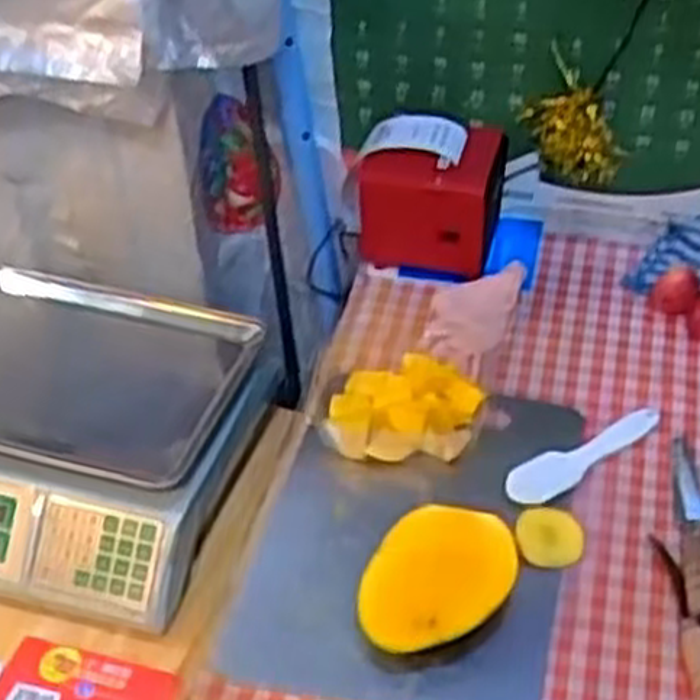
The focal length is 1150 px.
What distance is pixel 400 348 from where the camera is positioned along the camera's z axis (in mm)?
1063

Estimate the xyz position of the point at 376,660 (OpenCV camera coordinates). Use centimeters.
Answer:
(1.8, 22.0, 80.5)

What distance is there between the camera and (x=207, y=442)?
1.09 meters

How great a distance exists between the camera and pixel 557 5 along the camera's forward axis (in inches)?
41.23

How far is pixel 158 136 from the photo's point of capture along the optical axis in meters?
1.16

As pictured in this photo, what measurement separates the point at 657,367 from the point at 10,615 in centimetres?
63.7

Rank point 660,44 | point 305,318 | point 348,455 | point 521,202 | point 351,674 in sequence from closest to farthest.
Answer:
point 351,674 < point 348,455 < point 660,44 < point 521,202 < point 305,318

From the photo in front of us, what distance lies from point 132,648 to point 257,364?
0.30 meters

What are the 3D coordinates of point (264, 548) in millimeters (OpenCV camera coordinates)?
(-65, 153, 885)

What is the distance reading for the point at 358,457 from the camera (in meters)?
0.96

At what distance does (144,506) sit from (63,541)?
0.08 meters

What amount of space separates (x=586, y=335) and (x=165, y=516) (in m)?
0.43

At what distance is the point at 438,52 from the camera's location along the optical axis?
1.10 meters

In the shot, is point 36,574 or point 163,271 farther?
point 163,271

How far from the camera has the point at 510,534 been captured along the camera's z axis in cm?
86.0

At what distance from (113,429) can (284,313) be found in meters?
0.24

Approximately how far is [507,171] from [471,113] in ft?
0.23

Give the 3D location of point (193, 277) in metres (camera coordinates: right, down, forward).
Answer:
(-0.175, -0.081, 1.320)

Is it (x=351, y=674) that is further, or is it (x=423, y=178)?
(x=423, y=178)

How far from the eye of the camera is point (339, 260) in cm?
123.9

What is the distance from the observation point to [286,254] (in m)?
1.34

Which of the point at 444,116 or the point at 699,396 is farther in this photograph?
the point at 444,116

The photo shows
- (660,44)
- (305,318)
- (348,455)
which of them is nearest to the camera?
(348,455)
